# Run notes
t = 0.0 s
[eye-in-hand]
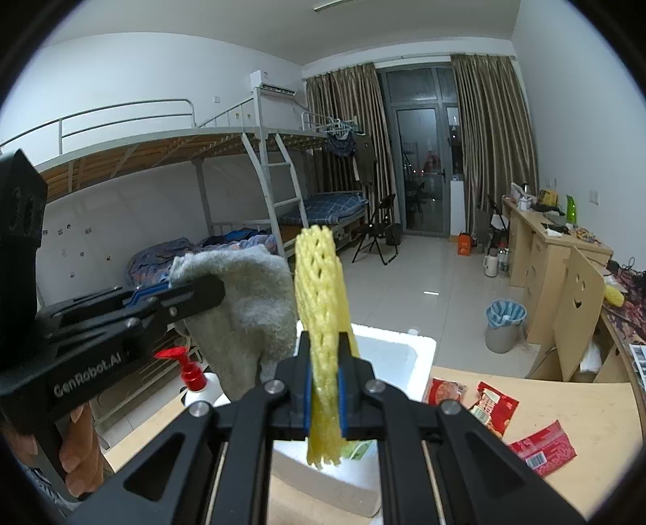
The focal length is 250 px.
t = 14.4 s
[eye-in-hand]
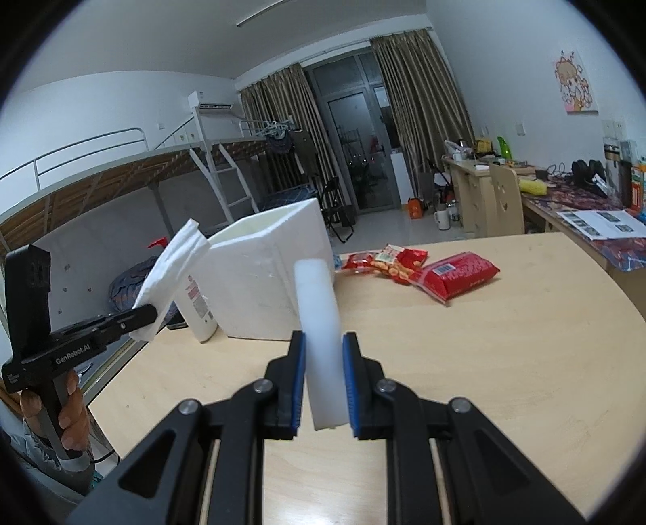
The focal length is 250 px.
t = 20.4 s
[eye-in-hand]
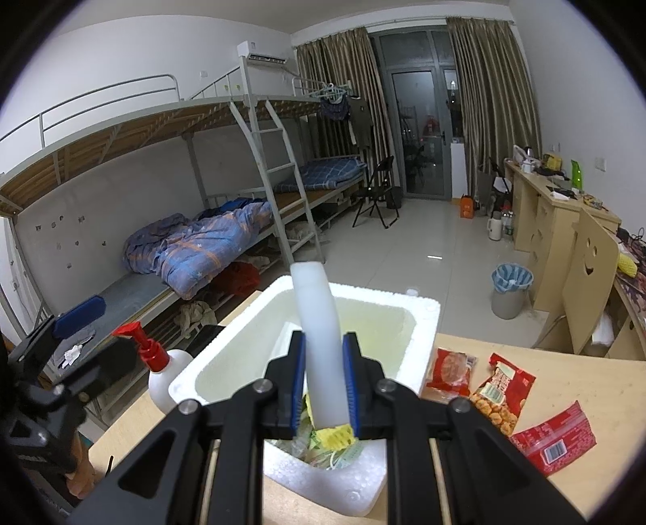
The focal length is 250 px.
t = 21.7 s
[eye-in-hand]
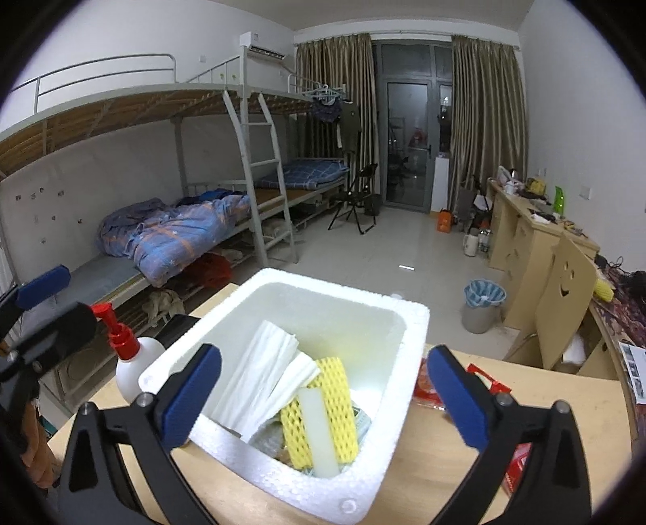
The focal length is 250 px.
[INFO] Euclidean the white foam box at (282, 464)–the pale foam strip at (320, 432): 10.5 centimeters
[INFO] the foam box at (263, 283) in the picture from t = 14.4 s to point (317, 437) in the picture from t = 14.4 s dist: 19.3 centimeters
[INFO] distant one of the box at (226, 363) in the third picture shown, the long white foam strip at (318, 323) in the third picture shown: The box
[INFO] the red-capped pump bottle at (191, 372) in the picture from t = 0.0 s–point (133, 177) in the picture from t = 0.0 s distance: 228.0 centimeters
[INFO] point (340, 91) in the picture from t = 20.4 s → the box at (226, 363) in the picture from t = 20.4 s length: 296.4 centimeters
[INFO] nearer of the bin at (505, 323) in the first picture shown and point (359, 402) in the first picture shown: Point (359, 402) in the first picture shown
